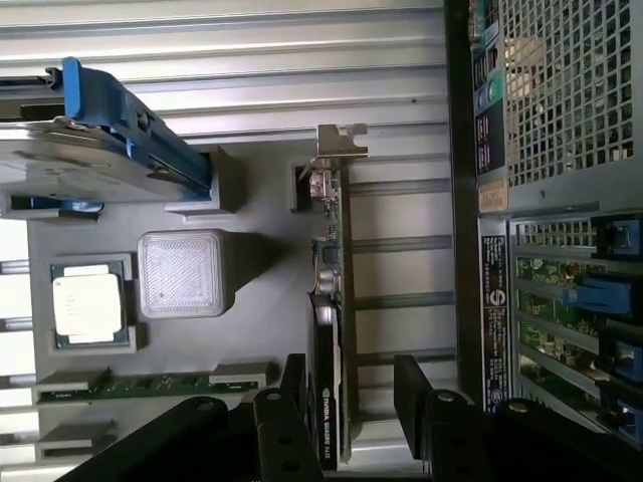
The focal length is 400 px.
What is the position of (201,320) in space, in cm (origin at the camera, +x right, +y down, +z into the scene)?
(-8.0, 5.1, 26.6)

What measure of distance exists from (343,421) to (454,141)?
7.14 inches

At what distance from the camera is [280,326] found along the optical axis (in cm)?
26.8

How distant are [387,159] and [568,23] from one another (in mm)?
131

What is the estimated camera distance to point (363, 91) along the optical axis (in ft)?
0.894

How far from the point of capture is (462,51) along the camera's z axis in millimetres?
250

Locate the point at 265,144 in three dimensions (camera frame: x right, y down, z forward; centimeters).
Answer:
(-3.7, -6.9, 26.8)

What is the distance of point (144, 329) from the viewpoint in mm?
265

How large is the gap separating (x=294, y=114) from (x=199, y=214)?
9.4 centimetres

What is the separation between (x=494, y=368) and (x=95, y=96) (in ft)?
0.851

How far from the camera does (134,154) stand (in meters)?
0.138

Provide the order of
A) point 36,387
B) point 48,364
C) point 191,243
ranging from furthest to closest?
point 48,364
point 36,387
point 191,243

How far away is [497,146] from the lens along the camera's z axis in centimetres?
22.3

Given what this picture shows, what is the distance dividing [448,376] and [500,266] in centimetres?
8.4

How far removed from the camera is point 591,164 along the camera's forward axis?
14.8cm

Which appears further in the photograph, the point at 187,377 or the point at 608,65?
the point at 187,377

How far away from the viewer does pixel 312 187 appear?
0.213 m

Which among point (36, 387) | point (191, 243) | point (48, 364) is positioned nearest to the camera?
point (191, 243)

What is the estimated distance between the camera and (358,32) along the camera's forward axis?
0.272 m

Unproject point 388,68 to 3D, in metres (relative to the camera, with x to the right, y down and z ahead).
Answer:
(0.047, -0.122, 0.272)

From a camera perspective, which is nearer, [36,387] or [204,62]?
[36,387]

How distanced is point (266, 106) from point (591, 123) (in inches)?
7.64

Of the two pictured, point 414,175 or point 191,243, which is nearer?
point 191,243
